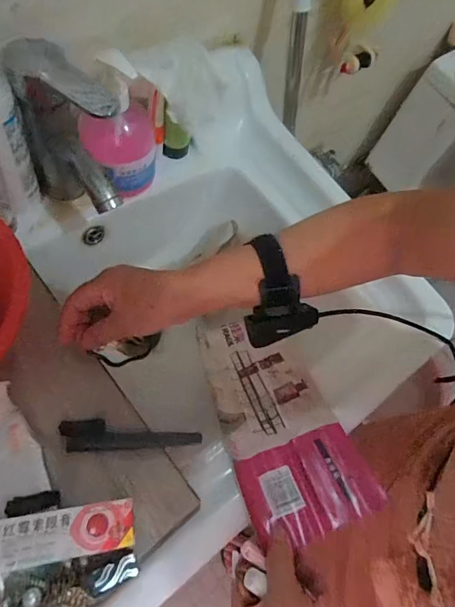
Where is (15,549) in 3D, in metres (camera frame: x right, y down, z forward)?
(-0.150, 0.174, 0.308)

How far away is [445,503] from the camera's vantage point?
12.55 inches

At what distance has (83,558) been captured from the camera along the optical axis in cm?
32.5

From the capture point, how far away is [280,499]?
1.192ft

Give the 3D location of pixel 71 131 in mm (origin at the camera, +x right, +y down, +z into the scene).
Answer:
(-152, -168, 402)

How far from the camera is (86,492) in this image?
35.8 cm

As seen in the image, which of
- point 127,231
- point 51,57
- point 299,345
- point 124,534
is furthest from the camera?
point 127,231

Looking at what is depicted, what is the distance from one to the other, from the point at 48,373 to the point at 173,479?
0.15 m

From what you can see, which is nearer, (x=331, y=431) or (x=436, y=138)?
(x=331, y=431)

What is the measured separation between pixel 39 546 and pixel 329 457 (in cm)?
24.3

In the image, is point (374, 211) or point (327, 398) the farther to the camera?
point (327, 398)

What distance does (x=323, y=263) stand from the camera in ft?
1.16

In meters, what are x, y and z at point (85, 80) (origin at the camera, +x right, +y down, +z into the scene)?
(-0.138, -0.217, 0.397)

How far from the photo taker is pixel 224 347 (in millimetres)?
511

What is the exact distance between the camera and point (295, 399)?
436 millimetres

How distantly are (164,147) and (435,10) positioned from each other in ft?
2.24

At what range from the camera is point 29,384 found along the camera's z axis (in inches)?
14.70

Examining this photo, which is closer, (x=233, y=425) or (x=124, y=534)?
(x=124, y=534)

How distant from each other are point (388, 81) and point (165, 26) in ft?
2.24

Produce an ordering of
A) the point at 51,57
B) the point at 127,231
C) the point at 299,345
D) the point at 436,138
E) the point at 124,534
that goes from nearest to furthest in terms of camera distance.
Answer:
the point at 124,534 → the point at 51,57 → the point at 299,345 → the point at 127,231 → the point at 436,138

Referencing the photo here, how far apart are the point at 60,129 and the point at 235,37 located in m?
0.30

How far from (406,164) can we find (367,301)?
0.75 metres

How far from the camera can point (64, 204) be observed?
0.49m
